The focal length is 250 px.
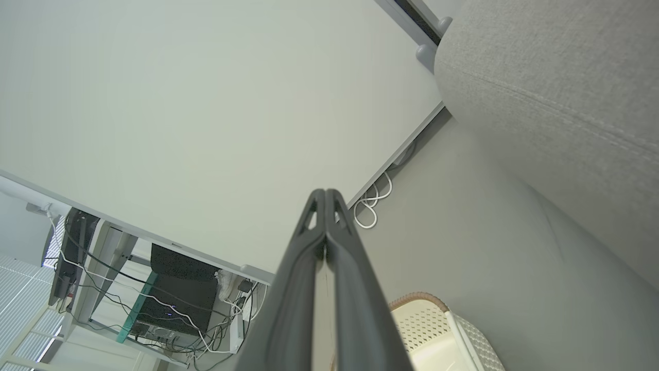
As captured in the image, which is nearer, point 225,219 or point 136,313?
point 225,219

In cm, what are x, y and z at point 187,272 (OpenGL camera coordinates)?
(-96.5, -60.9, -172.1)

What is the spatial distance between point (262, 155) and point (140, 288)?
1.505 metres

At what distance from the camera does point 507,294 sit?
0.440 m

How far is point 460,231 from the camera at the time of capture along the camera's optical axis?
574mm

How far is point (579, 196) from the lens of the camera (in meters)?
0.206

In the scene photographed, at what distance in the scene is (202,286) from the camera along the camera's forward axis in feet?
6.135

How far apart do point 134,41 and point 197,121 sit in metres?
0.218

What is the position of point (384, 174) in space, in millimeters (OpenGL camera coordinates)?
(208, 38, -918)

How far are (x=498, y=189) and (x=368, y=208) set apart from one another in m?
0.430

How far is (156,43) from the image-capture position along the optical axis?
1.856 ft

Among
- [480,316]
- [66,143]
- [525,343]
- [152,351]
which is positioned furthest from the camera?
[152,351]

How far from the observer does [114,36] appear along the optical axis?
0.547m

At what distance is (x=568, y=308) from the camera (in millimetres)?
363

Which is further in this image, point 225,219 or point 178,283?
point 178,283

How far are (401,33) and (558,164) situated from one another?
1.787 ft

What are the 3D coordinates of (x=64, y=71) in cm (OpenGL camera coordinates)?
(-63.5, 27.4, -57.1)

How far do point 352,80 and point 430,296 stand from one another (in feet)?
1.754

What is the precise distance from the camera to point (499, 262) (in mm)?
477

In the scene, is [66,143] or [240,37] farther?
[66,143]

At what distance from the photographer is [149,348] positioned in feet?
5.531

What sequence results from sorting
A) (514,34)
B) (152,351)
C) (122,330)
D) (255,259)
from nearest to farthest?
(514,34) < (255,259) < (122,330) < (152,351)

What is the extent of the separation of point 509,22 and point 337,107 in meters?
0.479
